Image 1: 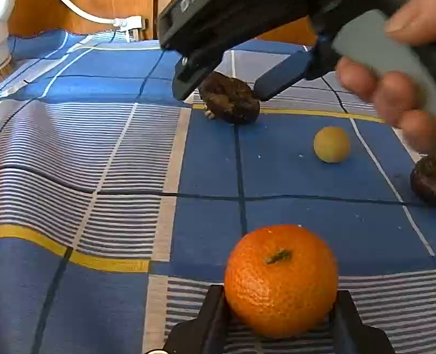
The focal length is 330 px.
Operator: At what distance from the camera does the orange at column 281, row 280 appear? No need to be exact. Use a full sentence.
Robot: The range from the camera to the orange at column 281, row 280 is 94 millimetres.
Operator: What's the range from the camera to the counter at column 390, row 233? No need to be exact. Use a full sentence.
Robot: In camera coordinates, the counter at column 390, row 233 has a depth of 154 millimetres.
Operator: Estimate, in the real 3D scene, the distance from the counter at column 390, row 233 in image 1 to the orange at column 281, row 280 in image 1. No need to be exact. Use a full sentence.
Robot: Measured point to point, the counter at column 390, row 233 in image 1 and the orange at column 281, row 280 in image 1 are 92 millimetres apart.
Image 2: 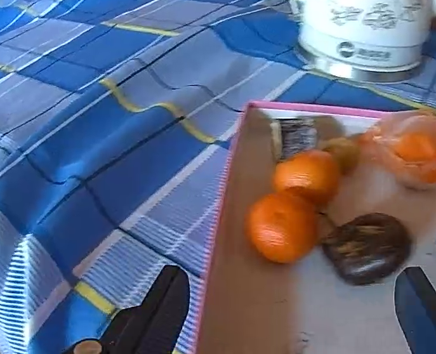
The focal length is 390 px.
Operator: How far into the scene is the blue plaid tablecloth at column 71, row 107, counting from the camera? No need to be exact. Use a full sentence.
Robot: The z-distance from the camera to the blue plaid tablecloth at column 71, row 107 is 331 millimetres.
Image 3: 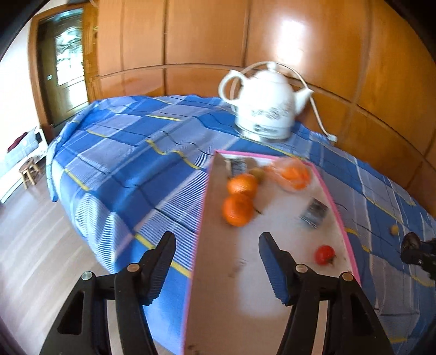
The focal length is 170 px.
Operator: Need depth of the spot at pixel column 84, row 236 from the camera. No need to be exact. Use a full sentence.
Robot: Seen from the camera, the spot at pixel column 84, row 236 lies at a depth of 225 millimetres.
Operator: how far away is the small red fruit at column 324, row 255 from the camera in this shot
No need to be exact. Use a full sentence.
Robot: The small red fruit at column 324, row 255 has a depth from the camera of 154 millimetres.
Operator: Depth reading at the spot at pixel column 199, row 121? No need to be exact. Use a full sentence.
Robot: Along the camera's viewing axis, the spot at pixel column 199, row 121 is 410 millimetres out.
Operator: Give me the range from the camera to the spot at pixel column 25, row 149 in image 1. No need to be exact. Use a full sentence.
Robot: The spot at pixel column 25, row 149 in image 1 lies at roughly 180 millimetres from the camera.
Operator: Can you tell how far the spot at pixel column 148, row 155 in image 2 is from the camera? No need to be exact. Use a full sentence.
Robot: The spot at pixel column 148, row 155 in image 2 lies at roughly 286 millimetres from the camera.
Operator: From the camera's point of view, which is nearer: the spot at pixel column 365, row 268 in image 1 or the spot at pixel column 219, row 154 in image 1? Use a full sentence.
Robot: Of the two, the spot at pixel column 365, row 268 in image 1 and the spot at pixel column 219, row 154 in image 1, the one nearest the camera is the spot at pixel column 365, row 268 in image 1.
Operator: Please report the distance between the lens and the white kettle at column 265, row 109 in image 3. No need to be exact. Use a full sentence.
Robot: The distance from the camera to the white kettle at column 265, row 109 in image 3 comes out to 329 millimetres.
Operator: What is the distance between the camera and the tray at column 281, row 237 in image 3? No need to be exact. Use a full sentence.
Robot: The scene depth at the tray at column 281, row 237 in image 3 is 197 millimetres.
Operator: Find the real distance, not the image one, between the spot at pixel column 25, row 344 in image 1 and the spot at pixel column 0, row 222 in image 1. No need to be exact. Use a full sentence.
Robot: Going straight from the spot at pixel column 25, row 344 in image 1 to the spot at pixel column 0, row 222 in image 1 covers 64 millimetres.
